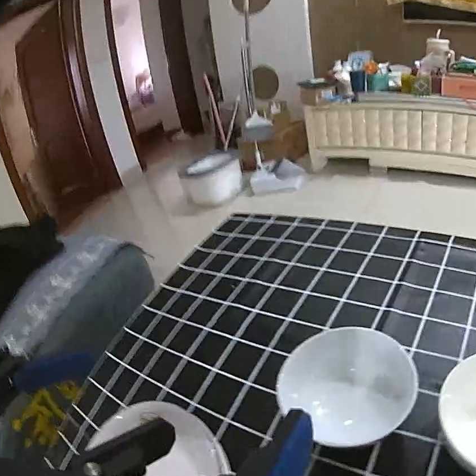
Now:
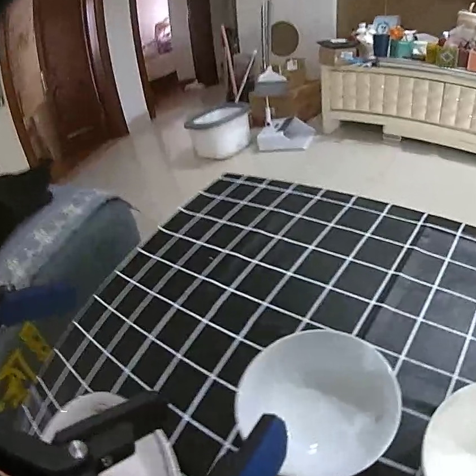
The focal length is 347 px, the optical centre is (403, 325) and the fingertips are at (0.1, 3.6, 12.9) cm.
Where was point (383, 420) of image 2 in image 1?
[403, 398]
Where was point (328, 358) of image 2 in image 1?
[350, 352]
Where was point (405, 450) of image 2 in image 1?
[424, 423]
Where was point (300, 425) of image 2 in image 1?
[330, 413]
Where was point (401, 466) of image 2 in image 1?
[423, 437]
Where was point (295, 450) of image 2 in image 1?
[329, 433]
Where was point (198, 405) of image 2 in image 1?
[238, 407]
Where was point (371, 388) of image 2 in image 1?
[389, 372]
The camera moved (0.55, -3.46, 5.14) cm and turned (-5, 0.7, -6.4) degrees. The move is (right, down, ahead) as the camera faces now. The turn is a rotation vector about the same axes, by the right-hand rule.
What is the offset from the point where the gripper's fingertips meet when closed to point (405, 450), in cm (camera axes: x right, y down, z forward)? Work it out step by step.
Same point in image 1: (424, 423)
Lens distortion: small
With the camera's turn undone = (424, 423) rotated by (5, -0.7, 6.4) degrees = (410, 392)
Disparity in y = 392 - 450 = -58 px
Pixels from centre = 392 - 325 = 67 px
Depth = (focal length · move down - pixels from centre · move ahead) / disparity = (347 · (-3.46) - 67 · 5.14) / (-58) = (-1200.62 - 344.38) / (-58) = -1545 / (-58) = 26.6 cm
Right of the camera ≈ 0.1 cm
Down from the camera ≈ 10.0 cm
Offset = (right, down, depth) - fingertips = (0.1, 10.0, 26.6) - (0.1, 3.6, 12.9) = (0.0, 6.4, 13.7) cm
Would the fingertips close on that exact spot? no
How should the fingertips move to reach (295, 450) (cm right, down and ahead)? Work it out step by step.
Same point in image 1: (329, 433)
Lens distortion: too large to triangulate
Depth ≈ 23.9 cm
Right of the camera ≈ -8.1 cm
Down from the camera ≈ 9.4 cm
Offset = (right, down, depth) - fingertips = (-8.1, 9.4, 23.9) - (0.1, 3.6, 12.9) = (-8.2, 5.8, 11.0) cm
Would the fingertips close on that exact spot? no
